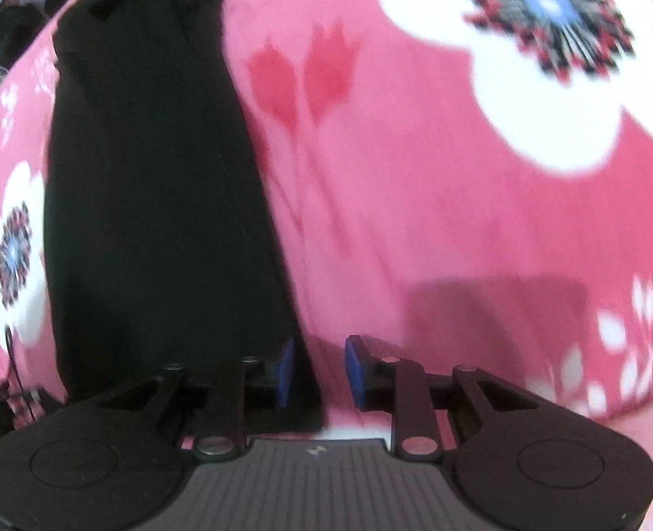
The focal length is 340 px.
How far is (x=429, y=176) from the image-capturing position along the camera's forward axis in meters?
0.158

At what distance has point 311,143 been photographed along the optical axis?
7.03 inches

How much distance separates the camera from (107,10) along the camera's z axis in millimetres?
250

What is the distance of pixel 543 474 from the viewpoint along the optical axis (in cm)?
4.4

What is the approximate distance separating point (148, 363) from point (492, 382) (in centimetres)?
18.5

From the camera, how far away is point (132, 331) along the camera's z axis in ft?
0.635

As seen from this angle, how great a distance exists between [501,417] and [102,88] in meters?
0.361

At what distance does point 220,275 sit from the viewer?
18.3 cm

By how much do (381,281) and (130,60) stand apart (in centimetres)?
28.5

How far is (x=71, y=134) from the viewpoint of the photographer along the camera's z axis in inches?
9.79

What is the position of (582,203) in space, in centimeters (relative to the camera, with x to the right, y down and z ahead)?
(12.5, -3.0, 13.3)

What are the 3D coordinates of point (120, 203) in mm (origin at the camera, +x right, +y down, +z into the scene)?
(-145, -44, 210)

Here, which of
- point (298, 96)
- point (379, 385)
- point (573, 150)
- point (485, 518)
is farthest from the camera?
point (298, 96)

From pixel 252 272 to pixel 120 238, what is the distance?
0.107m

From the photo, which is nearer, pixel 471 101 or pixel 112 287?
pixel 471 101

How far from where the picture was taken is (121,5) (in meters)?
0.249

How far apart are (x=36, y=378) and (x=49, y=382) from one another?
0.033 m

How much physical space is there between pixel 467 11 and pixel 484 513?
236 millimetres

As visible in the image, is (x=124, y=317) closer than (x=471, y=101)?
No

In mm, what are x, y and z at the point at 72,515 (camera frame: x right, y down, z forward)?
(-39, 38, 31)

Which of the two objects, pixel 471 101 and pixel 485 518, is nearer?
pixel 485 518

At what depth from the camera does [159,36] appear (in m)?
0.222

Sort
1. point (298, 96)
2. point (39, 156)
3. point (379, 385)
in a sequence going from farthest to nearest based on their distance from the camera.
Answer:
point (39, 156)
point (298, 96)
point (379, 385)
